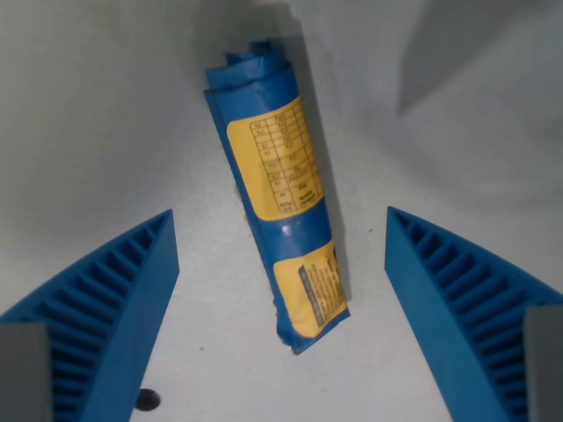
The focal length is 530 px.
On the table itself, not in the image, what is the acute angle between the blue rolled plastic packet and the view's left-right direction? Around 76 deg.
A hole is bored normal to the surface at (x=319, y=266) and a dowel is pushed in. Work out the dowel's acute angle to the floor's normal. Around 16 deg.
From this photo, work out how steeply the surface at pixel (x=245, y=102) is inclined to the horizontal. Around 21 deg.
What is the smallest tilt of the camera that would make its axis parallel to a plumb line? Around 25 deg.
